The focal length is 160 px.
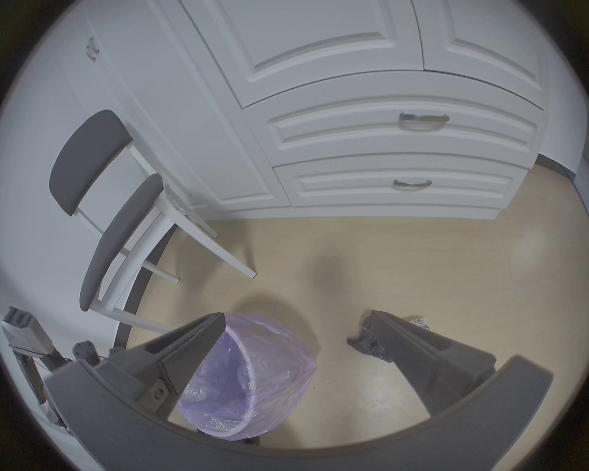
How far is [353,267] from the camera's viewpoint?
0.474 metres

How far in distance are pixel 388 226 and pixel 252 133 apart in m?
0.514

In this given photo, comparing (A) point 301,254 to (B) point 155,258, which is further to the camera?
(B) point 155,258

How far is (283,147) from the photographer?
0.390m

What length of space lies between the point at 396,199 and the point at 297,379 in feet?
1.745

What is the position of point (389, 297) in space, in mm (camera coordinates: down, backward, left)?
(171, -387, -264)

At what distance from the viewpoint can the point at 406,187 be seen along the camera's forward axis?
1.267 ft

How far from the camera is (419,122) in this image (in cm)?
23.1

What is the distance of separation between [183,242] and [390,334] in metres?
1.132

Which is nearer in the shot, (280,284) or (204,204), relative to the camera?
(280,284)

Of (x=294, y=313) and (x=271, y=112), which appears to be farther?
(x=294, y=313)

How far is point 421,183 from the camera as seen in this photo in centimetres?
35.4

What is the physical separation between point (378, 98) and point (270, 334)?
51.2 cm

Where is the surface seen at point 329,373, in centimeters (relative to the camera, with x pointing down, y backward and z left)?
(35.8, -33.0, -9.0)

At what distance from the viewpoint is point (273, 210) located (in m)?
0.668

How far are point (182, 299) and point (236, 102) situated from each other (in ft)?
2.666

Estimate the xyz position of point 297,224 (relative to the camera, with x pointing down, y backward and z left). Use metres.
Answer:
(-0.047, -0.651, -0.014)

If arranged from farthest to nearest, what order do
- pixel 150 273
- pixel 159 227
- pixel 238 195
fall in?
1. pixel 150 273
2. pixel 238 195
3. pixel 159 227

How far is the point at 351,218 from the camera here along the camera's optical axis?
575 mm

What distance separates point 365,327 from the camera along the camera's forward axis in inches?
13.83

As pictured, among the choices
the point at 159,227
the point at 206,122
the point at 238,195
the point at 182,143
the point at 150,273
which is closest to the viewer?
the point at 159,227

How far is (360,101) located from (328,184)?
0.826 feet

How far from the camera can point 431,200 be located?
1.277 feet
